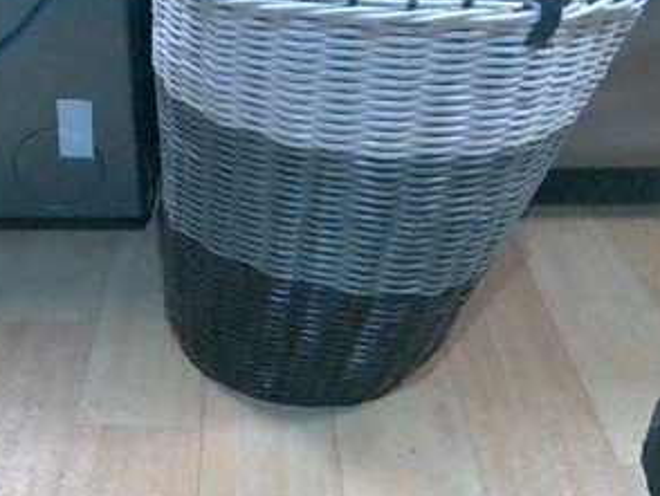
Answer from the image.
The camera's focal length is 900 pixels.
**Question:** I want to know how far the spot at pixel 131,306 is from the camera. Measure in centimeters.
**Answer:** approximately 100.2 cm

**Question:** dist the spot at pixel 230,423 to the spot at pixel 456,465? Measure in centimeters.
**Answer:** approximately 21.5 cm

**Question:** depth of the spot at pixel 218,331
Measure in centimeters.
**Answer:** approximately 85.4 cm

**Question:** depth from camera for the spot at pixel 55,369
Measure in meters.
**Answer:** approximately 0.913 m

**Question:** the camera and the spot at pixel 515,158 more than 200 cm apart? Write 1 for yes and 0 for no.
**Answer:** 0

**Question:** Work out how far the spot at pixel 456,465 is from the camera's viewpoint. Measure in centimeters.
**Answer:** approximately 85.8 cm

